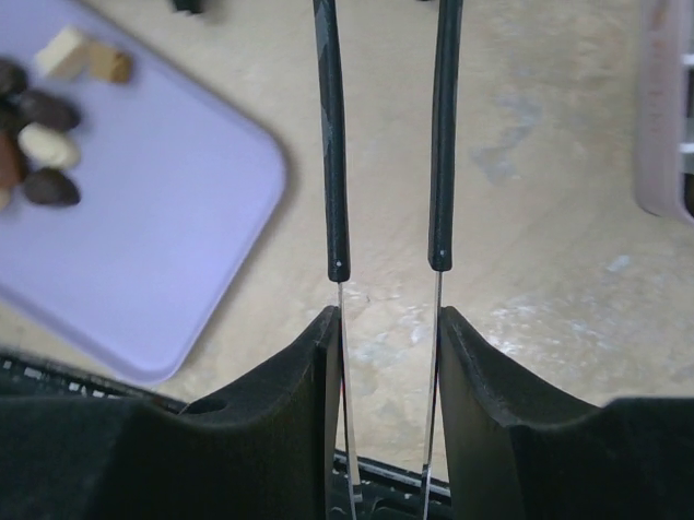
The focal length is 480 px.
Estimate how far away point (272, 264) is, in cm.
34.7
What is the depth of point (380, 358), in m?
0.357
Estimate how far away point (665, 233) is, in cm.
32.0
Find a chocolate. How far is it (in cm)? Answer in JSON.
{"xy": [47, 109], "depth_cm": 31.4}
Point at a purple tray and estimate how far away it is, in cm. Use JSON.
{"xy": [115, 268], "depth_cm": 35.4}
